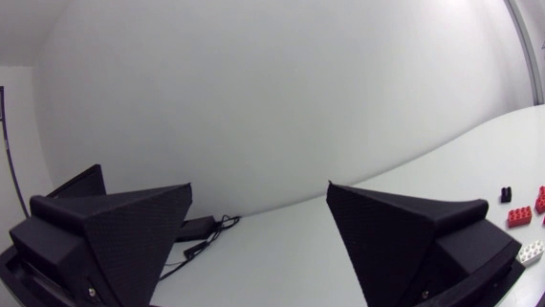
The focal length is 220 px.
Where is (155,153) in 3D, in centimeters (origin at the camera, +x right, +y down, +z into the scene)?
(-52.6, 0.9, 88.1)

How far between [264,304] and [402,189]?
1.666ft

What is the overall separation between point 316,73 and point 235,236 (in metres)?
0.66

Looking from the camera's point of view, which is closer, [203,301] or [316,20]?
[203,301]

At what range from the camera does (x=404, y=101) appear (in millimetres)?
691

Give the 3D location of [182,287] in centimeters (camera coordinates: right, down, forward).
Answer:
(-25.3, 40.2, 51.1)

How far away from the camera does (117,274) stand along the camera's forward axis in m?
0.04

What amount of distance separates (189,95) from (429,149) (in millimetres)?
999

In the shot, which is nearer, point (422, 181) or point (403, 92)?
point (422, 181)

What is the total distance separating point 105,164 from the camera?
0.96 metres

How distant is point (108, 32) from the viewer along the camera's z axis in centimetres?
76.7

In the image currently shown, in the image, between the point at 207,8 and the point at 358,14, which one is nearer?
the point at 358,14

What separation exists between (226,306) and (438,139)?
92.3cm

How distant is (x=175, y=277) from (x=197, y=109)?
62.7cm

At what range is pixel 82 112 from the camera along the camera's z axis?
915 millimetres

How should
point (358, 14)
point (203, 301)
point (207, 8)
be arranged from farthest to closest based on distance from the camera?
point (207, 8), point (358, 14), point (203, 301)

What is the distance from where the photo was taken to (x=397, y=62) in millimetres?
659

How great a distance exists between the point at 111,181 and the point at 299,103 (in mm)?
1094

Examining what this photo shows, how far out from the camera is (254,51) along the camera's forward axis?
28.43 inches

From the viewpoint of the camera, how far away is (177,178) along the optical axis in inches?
35.43

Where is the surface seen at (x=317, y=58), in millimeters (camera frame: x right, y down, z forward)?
(165, -328, 702)

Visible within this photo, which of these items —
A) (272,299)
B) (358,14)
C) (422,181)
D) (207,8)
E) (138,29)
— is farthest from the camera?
(138,29)

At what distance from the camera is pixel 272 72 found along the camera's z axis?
2.410 ft
